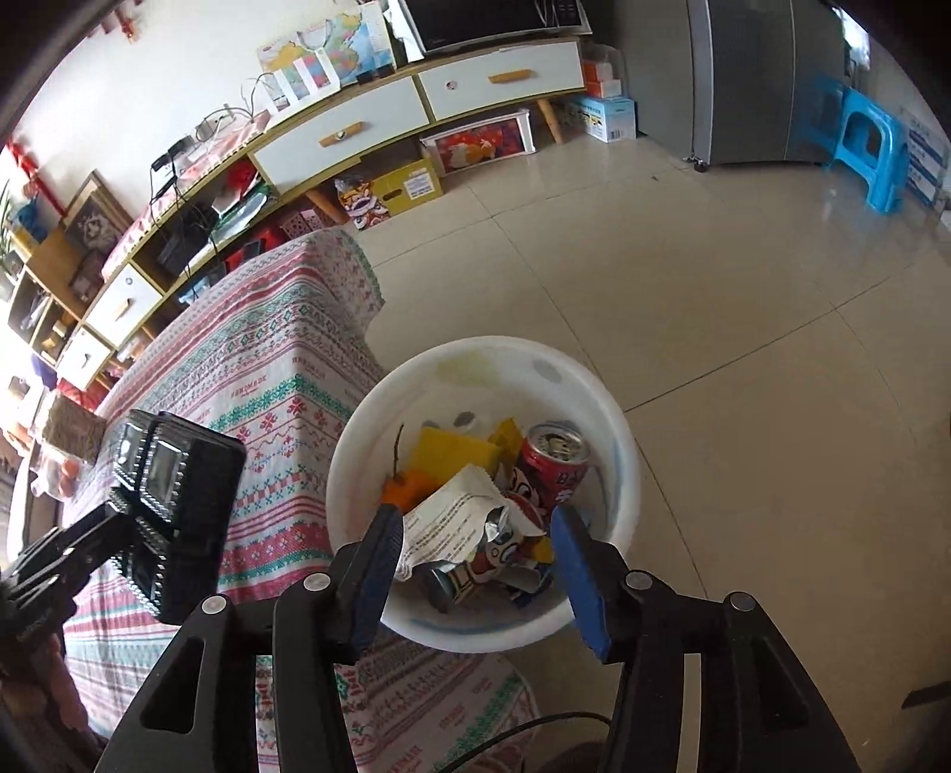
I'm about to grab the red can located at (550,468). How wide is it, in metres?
0.047 meters.
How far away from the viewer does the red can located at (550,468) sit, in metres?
0.237 meters.
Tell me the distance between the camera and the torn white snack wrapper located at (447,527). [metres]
0.199 meters.
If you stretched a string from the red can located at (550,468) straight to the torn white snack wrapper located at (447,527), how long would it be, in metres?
0.080 meters.
